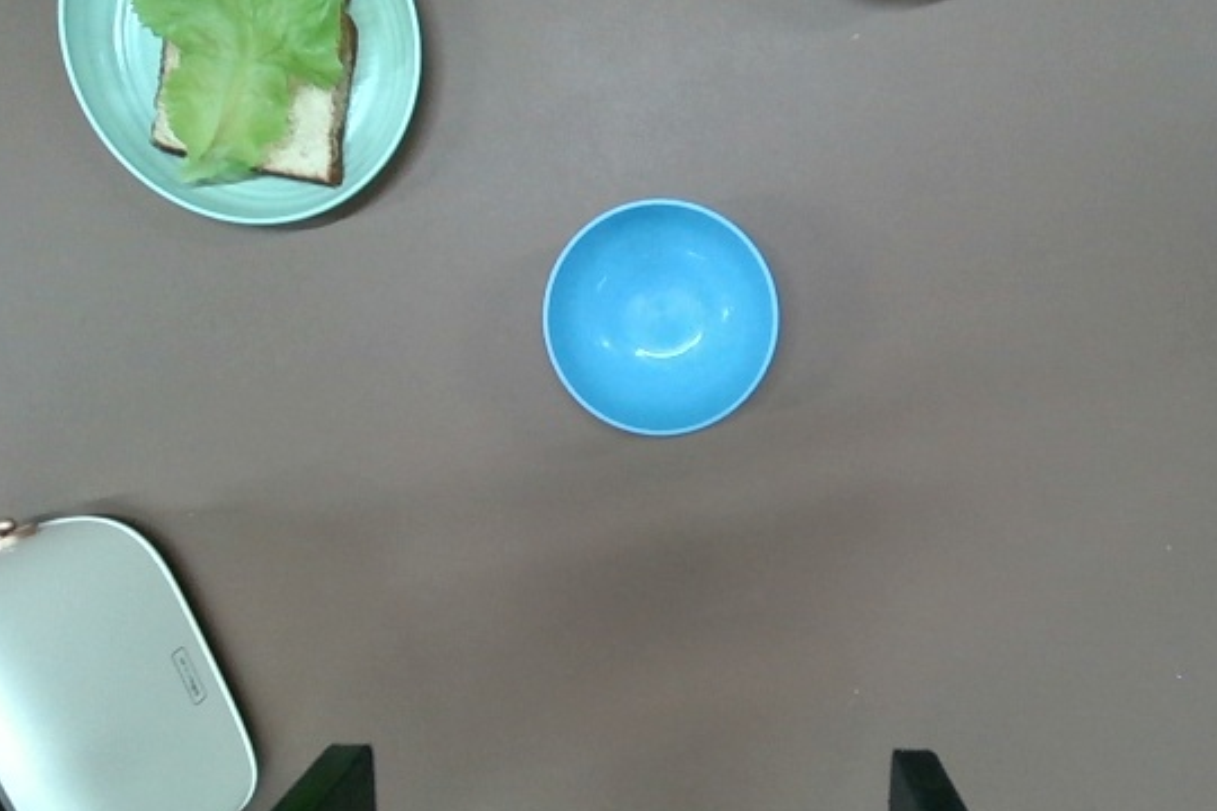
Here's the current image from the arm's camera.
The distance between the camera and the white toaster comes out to 485 mm.
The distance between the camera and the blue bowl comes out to 543 mm.
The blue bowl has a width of 138 mm.
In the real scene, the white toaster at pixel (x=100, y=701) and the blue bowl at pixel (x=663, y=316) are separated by 390 mm, point to point.
